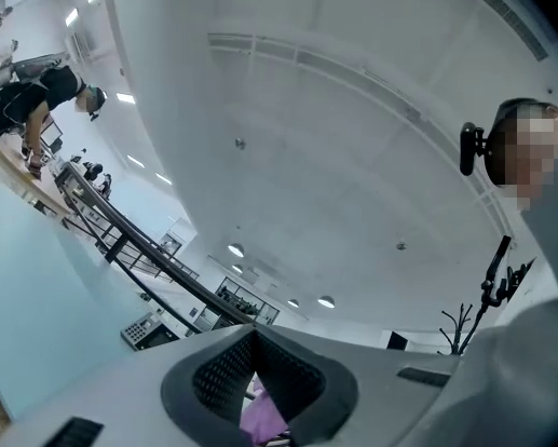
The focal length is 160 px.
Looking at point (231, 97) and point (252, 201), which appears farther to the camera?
point (252, 201)

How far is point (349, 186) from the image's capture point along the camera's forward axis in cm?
280.0

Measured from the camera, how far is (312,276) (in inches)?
205.26

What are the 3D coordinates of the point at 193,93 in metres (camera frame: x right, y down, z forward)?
(-1.229, -2.052, 1.990)

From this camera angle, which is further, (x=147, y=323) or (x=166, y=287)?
(x=166, y=287)

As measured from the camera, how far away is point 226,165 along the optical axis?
371.8cm

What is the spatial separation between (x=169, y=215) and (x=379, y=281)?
22.791ft

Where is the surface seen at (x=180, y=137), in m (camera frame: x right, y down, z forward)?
(-1.650, -1.543, 2.405)

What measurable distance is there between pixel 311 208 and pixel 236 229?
110.30 inches

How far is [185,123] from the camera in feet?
7.44

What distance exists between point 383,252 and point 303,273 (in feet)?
9.06

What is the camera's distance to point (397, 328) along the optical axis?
10.383 ft

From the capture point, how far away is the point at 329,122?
2.22 meters

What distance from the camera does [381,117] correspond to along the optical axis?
1.82 meters

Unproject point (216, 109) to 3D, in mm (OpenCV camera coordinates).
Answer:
(-1045, -2058, 2506)

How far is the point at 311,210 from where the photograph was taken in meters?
3.55

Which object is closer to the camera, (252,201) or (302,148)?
(302,148)

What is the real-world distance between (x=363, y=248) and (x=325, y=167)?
1.99 meters

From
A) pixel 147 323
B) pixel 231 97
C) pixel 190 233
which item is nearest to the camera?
pixel 147 323

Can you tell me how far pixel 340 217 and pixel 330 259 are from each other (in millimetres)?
1458

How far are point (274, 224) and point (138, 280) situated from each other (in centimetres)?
380.3

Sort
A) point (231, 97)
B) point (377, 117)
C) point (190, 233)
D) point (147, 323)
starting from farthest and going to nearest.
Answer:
point (190, 233) → point (231, 97) → point (377, 117) → point (147, 323)

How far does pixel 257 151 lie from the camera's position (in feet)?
10.23
